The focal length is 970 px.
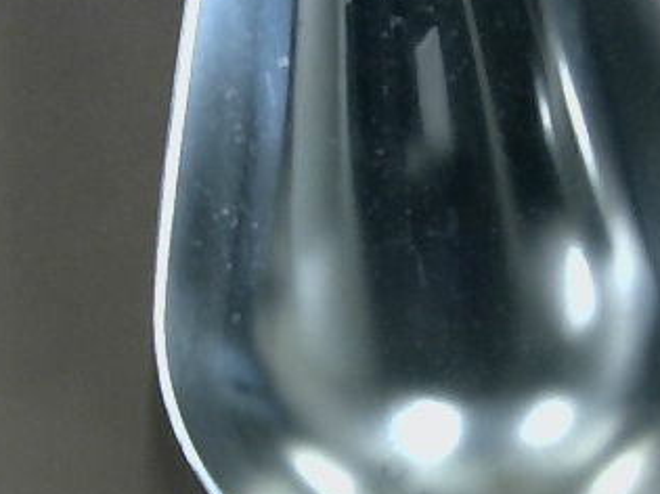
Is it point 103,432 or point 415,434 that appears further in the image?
point 103,432

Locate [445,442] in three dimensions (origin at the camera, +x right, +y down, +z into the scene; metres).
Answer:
(0.020, 0.034, 0.168)

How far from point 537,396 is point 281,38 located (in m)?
0.081

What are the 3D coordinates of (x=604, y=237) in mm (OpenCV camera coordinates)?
(50, -2, 175)

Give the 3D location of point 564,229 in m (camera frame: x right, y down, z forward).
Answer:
(0.043, -0.003, 0.175)

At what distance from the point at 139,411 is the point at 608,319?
0.098m

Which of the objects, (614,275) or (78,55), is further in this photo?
(78,55)

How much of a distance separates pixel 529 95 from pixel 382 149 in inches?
1.15

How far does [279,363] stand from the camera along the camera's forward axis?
0.173 meters

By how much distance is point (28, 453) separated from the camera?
0.205 meters

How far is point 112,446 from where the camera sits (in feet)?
0.670

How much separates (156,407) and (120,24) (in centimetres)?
7.9

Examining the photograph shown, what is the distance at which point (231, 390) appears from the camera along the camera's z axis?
0.567 feet

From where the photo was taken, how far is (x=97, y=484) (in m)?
0.205

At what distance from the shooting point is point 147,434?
204 millimetres

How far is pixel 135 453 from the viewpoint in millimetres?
204

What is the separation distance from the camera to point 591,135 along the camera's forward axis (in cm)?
17.9

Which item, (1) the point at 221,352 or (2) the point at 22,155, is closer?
(1) the point at 221,352

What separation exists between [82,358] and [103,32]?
6.7 cm

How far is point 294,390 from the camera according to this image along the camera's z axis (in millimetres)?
171
